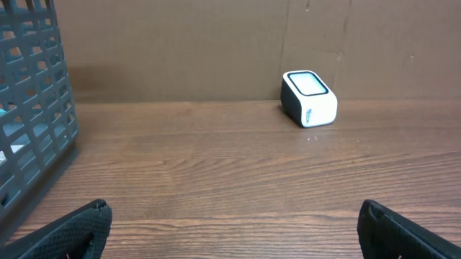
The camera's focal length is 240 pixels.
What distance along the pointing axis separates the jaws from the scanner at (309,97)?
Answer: The scanner at (309,97) is 393 millimeters ahead.
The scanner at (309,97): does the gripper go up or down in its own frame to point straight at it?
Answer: It's down in the gripper's frame.
